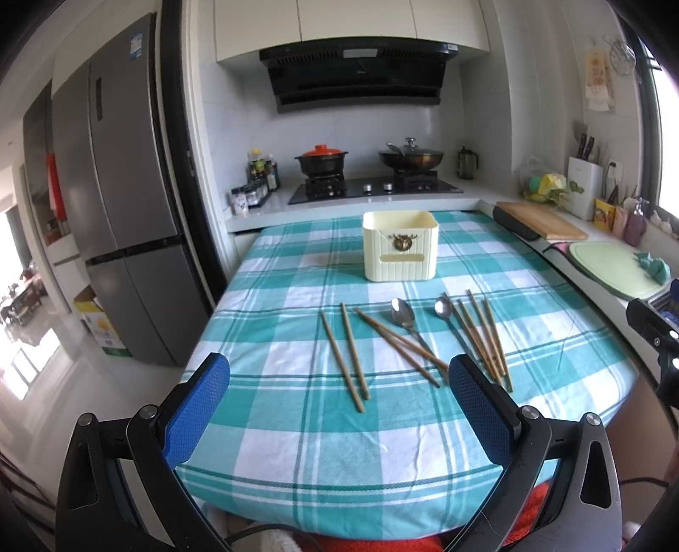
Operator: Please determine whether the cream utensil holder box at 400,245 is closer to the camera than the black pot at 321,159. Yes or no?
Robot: Yes.
